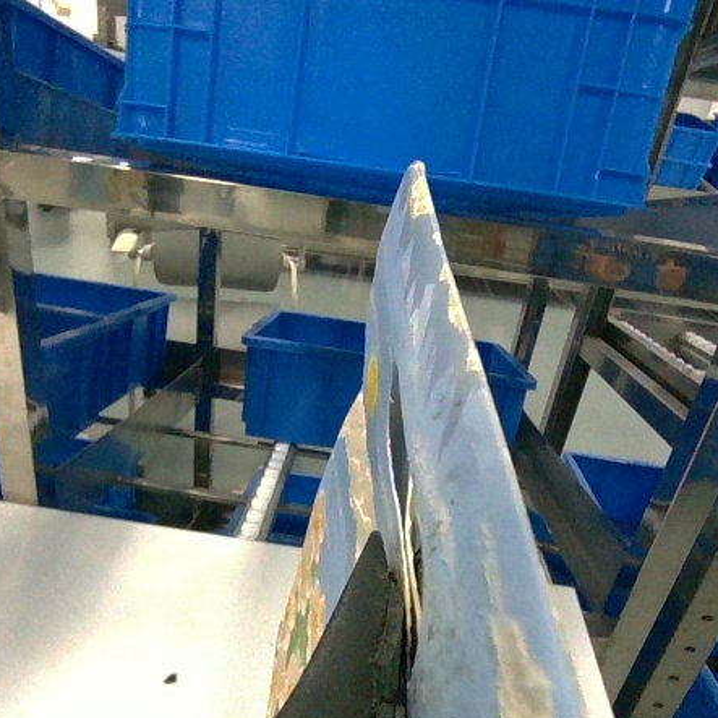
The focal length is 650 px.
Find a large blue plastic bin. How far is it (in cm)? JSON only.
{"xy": [527, 104], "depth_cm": 46.7}
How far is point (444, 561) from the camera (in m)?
0.076
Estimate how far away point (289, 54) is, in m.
0.468
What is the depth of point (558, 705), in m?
0.058
